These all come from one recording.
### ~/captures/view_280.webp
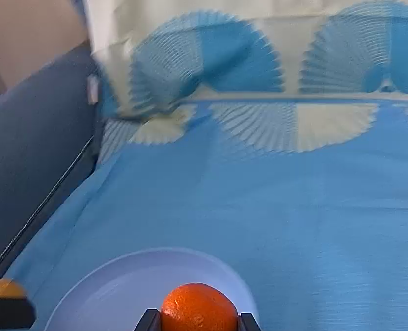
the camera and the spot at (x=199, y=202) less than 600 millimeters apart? Yes.
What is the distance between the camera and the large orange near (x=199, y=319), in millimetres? 119 millimeters.
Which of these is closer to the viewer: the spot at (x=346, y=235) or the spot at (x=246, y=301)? The spot at (x=246, y=301).
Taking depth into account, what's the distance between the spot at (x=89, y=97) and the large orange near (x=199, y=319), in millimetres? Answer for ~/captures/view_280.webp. 550 millimeters.
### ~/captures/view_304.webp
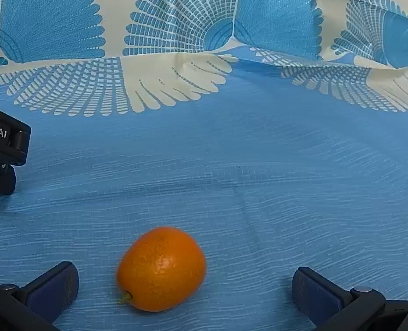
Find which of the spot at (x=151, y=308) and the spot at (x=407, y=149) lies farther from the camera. The spot at (x=407, y=149).
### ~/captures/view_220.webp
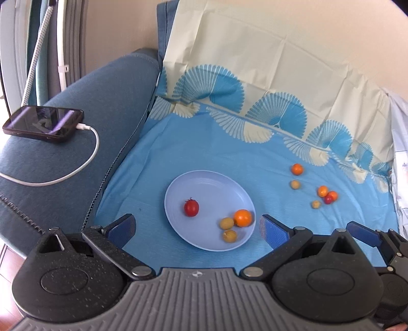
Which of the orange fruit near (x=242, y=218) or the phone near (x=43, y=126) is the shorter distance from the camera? The phone.
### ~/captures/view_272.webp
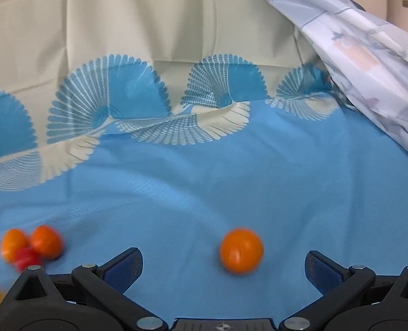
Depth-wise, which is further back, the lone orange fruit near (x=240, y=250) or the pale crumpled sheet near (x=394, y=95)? The pale crumpled sheet.
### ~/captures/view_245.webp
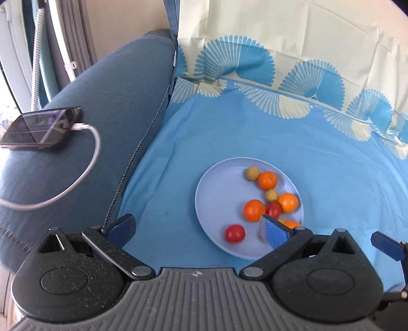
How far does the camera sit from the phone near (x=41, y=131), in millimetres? 181 millimeters.
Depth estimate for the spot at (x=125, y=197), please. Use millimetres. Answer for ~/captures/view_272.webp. 282 millimeters.
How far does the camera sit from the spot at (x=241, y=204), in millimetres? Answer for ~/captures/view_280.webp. 414 millimeters.
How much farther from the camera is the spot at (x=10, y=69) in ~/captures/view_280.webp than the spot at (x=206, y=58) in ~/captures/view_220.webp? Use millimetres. 369 millimeters.
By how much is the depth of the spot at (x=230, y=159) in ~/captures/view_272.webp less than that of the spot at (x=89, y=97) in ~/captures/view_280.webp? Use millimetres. 251 millimeters.
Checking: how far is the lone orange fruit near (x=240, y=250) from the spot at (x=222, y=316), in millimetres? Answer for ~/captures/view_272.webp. 52 millimeters.
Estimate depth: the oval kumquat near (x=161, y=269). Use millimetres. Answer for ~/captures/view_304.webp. 121 millimeters.
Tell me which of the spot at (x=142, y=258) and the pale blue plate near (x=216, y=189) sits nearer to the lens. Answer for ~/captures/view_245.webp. The spot at (x=142, y=258).
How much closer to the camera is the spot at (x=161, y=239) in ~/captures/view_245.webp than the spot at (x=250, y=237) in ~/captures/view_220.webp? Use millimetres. 94 millimeters.
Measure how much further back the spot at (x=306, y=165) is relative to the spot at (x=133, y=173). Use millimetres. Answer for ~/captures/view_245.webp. 57 millimeters.
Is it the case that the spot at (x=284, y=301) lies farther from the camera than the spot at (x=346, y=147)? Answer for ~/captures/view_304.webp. No.
